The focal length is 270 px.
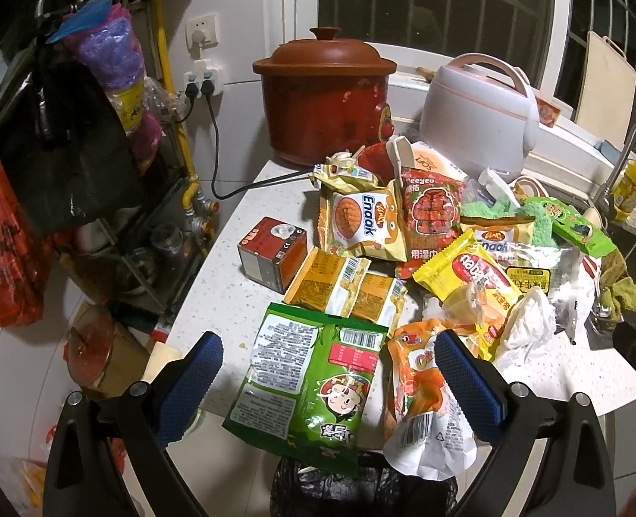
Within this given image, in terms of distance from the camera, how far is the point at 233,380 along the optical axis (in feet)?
0.701

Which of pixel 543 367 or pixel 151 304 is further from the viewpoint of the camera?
pixel 151 304

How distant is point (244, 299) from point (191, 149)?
2.008 feet

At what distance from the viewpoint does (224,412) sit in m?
0.194

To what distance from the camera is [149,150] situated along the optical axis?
44.6 cm

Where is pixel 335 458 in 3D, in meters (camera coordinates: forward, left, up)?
(0.154, -0.011, -0.147)

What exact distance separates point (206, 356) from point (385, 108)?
0.420 m

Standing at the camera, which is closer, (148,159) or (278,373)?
(278,373)

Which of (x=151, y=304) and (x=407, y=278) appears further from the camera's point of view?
(x=151, y=304)

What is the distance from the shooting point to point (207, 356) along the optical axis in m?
0.091

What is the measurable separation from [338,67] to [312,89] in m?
0.050

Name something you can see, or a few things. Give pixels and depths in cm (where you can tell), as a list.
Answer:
- bin [363,495]
- green bag [311,383]: 18.8 cm
- big red pot [326,98]: 32.2 cm

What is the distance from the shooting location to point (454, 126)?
1.091 ft

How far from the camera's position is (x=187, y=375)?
0.076 meters

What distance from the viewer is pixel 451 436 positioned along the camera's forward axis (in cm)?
13.9

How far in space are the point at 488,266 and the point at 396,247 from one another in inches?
3.82

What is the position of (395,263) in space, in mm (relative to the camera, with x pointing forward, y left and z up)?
(293, -88, -6)

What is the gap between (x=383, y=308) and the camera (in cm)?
23.7
